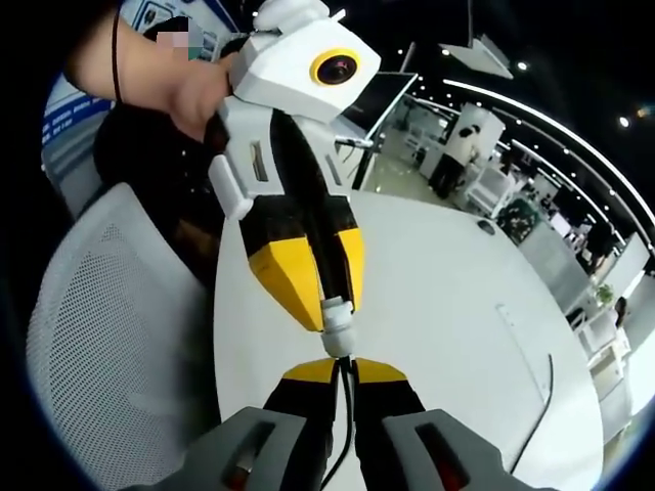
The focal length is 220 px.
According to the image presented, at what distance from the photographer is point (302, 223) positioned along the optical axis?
0.103 metres

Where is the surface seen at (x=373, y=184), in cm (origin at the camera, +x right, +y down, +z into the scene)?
(46.7, -91.0, 269.8)

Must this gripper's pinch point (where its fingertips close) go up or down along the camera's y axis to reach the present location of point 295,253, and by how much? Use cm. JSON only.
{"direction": "up", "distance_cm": 6.2}

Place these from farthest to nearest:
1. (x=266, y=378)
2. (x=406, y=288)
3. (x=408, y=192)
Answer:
(x=408, y=192), (x=406, y=288), (x=266, y=378)

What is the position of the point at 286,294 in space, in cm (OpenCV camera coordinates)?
(-2.3, 1.8, 9.6)

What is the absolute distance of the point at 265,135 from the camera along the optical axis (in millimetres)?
101

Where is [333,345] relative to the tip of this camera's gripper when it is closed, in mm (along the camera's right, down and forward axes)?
(-6, -14, -20)

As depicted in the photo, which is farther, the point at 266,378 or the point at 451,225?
the point at 451,225

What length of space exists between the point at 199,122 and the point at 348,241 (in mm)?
130

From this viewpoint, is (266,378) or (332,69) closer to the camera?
(332,69)

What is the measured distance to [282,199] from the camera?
9.8 centimetres

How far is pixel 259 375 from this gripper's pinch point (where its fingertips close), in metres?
0.143

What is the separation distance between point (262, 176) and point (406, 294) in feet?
1.097

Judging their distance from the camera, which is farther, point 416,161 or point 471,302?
point 416,161

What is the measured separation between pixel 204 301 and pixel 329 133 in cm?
29.3

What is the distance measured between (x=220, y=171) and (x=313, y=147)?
0.215ft

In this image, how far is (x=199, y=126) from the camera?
4.15 inches

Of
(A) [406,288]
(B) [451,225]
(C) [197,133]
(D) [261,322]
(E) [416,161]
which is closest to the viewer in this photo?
(C) [197,133]

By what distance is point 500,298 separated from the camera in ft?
1.488

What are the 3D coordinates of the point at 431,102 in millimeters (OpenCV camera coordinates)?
(2256, -3638, 3895)

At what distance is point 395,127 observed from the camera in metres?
4.293

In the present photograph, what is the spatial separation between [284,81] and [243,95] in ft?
0.076

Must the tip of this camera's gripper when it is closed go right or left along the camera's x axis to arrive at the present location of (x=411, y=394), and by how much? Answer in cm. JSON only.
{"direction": "right", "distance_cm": 2.4}

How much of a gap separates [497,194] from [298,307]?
2851 millimetres

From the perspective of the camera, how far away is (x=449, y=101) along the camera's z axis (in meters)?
3.673

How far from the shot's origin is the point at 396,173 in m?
3.386

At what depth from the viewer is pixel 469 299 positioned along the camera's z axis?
1.349ft
